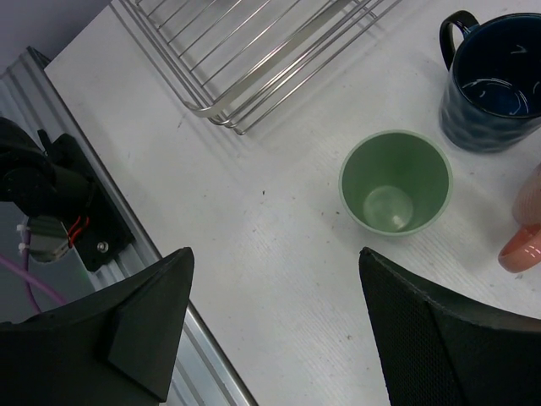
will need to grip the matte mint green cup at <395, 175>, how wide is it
77 mm
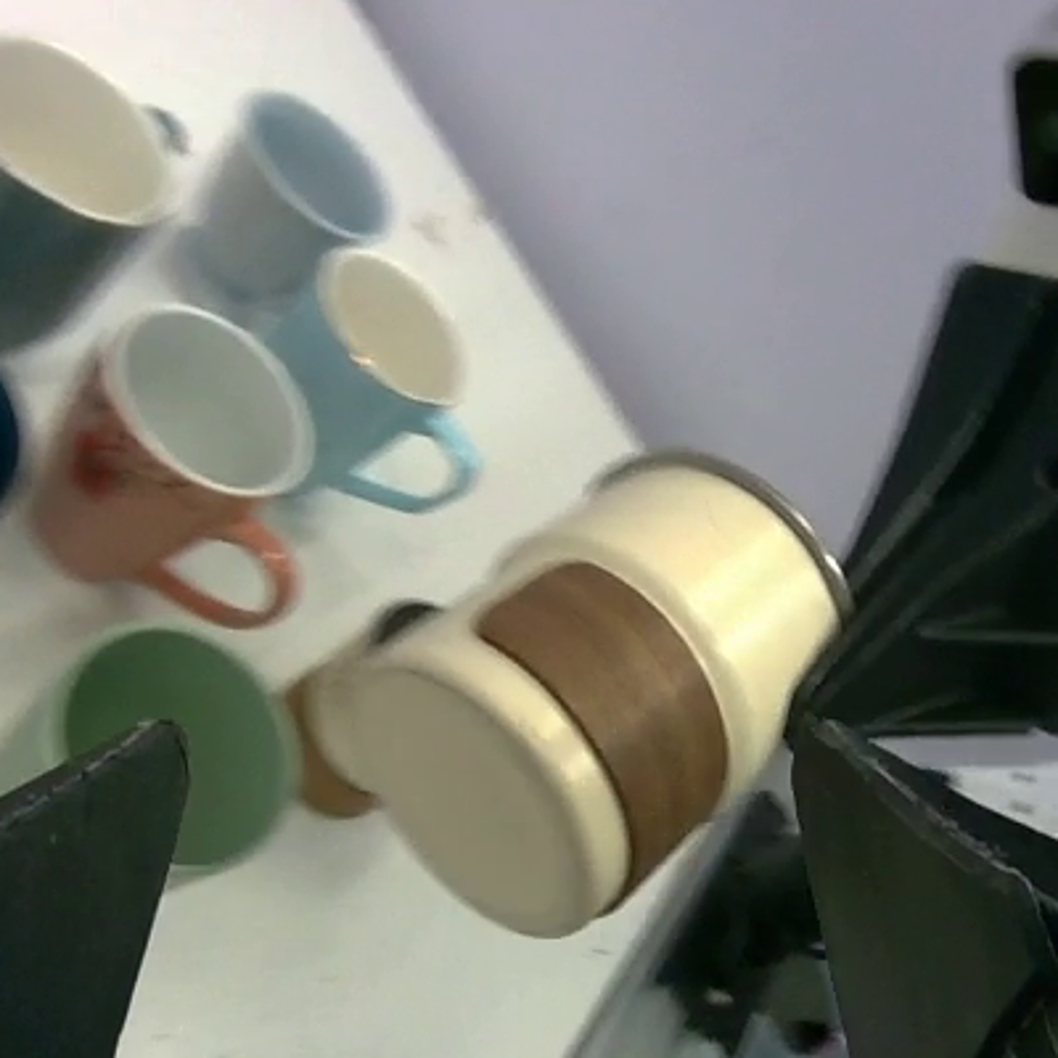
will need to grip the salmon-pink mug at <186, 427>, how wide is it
81 mm
